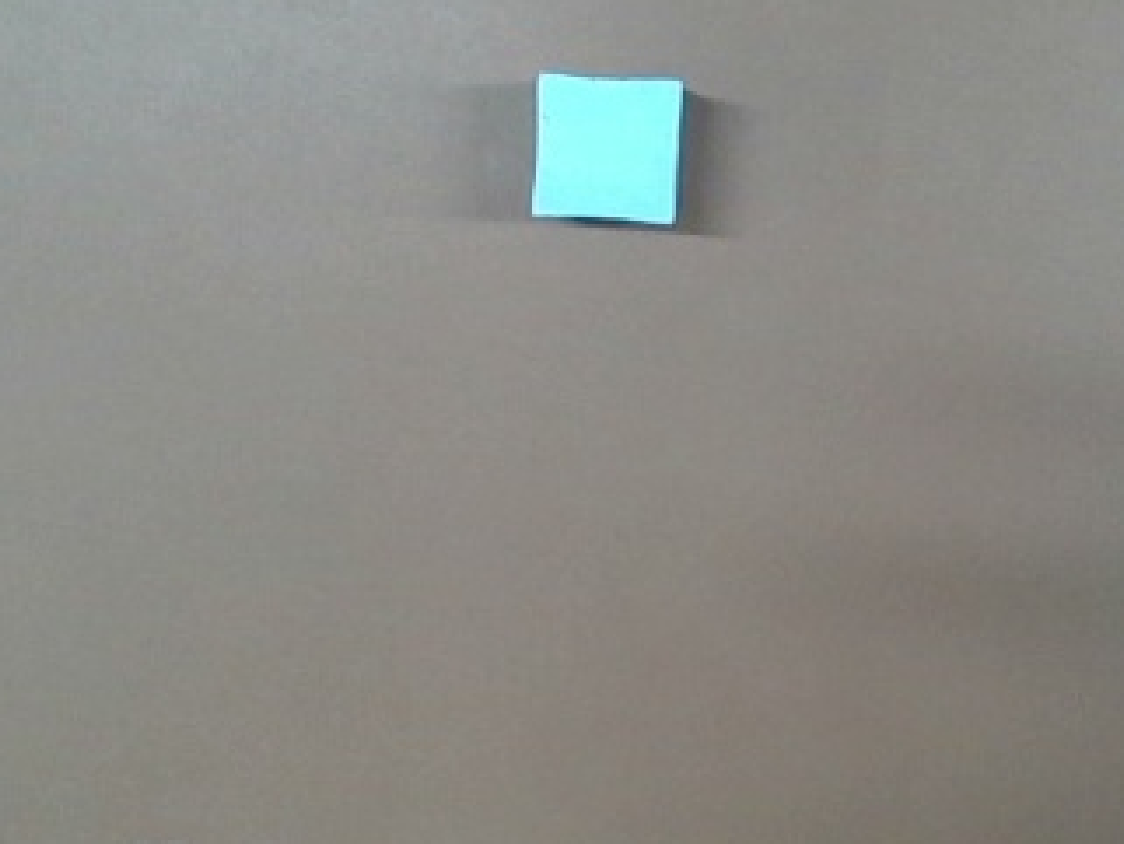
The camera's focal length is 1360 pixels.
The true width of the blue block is 5.9 centimeters.
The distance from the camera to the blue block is 56.4 centimeters.
